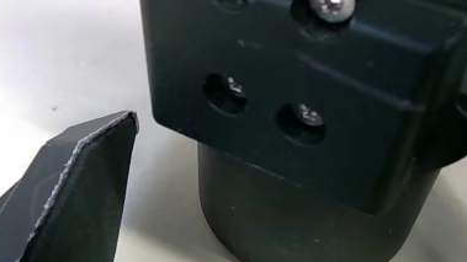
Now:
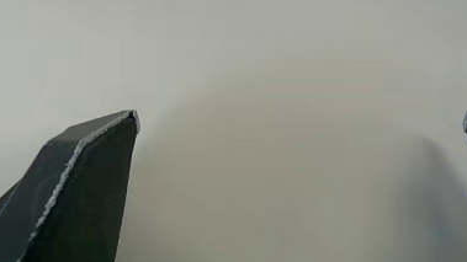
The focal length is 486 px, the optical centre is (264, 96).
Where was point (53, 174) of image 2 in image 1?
on the gripper
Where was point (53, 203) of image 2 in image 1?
on the gripper
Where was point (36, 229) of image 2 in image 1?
on the gripper
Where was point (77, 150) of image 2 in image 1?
on the gripper
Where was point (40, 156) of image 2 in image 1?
on the gripper
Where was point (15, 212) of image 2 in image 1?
on the gripper
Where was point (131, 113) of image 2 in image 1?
on the gripper
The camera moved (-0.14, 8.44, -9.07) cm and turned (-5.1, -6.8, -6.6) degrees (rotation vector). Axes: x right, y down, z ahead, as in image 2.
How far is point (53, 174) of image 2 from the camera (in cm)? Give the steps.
In image 1: it moves with the camera, so can't triangulate
Depth by eye ≈ 6.8 cm
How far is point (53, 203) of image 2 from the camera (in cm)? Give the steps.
In image 1: it moves with the camera, so can't triangulate
Depth by eye ≈ 6.3 cm
